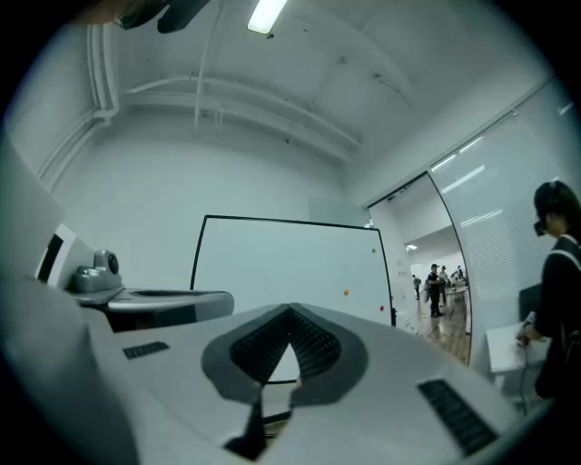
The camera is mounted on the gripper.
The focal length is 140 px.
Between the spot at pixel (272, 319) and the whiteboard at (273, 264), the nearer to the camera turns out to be the spot at pixel (272, 319).
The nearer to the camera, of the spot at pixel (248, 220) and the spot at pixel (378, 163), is the spot at pixel (248, 220).
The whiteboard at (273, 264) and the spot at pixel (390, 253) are 9 ft apart.
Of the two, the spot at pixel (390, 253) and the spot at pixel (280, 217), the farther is the spot at pixel (390, 253).
